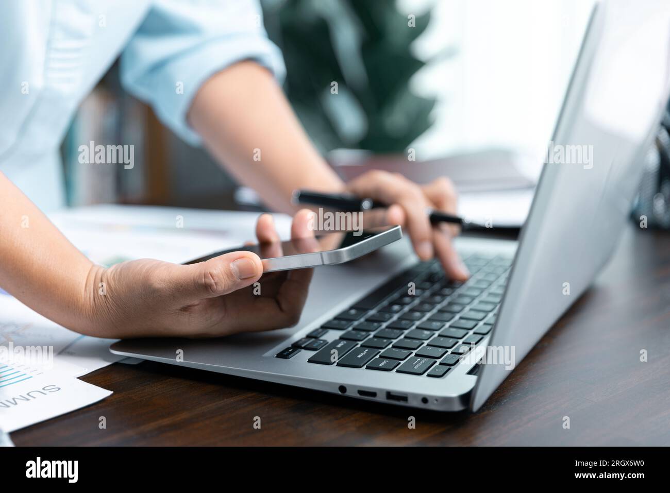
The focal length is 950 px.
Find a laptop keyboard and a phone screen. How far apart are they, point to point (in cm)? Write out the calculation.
Laptop keyboard: pixel (413, 320), depth ≈ 58.8 cm
Phone screen: pixel (303, 244), depth ≈ 59.6 cm
Offset across the image ≈ 8.3 cm
Depth offset = 59.6 - 58.8 = 0.8 cm
Straight-line distance = √(offset across the image² + depth offset²) = √(8.3² + 0.8²) = 8.3 cm
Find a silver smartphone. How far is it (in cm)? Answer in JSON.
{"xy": [318, 248], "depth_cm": 58.4}
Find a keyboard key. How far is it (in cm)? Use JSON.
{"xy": [388, 287], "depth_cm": 66.5}
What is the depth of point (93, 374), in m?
0.54
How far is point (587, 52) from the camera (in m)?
0.50
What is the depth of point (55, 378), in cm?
52.4
